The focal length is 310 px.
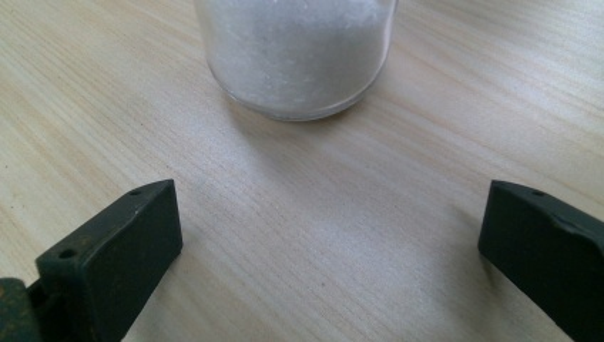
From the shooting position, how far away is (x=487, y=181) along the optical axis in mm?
133

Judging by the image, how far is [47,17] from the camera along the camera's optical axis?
177 mm

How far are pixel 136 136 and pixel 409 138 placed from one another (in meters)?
0.126

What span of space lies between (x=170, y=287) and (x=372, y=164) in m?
0.091

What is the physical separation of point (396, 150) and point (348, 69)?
4.3 cm

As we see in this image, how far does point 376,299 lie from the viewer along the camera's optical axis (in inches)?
4.35

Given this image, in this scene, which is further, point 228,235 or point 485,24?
point 485,24

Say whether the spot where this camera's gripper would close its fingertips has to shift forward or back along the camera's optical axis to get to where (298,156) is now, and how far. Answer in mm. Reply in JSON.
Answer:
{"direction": "forward", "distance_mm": 25}

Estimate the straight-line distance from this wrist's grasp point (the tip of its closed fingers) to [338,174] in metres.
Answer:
0.023

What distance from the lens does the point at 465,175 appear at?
0.440 ft

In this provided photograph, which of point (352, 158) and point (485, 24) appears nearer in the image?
point (352, 158)

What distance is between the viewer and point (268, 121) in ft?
0.478

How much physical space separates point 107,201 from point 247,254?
0.207ft

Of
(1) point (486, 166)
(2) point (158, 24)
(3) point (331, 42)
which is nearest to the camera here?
(3) point (331, 42)

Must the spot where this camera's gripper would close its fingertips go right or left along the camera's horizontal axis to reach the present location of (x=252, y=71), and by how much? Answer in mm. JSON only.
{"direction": "left", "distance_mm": 27}

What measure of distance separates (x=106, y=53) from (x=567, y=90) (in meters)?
0.243

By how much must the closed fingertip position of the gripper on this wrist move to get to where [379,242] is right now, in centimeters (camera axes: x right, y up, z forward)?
(2.1, -2.1, 0.8)

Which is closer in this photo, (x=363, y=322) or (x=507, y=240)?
(x=507, y=240)

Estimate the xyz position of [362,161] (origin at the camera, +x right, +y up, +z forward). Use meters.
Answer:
(0.027, 0.004, 0.137)

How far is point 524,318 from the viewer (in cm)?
10.8

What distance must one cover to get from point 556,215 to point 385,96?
9.8 centimetres

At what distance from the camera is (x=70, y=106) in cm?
14.9

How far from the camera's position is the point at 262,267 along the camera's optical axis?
115mm

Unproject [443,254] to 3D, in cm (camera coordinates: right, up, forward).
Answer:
(5.5, -3.2, 11.8)

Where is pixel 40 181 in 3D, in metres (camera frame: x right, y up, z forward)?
(-0.110, -0.005, 0.130)

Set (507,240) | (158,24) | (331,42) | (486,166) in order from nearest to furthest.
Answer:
(507,240)
(331,42)
(486,166)
(158,24)

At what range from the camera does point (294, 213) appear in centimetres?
12.5
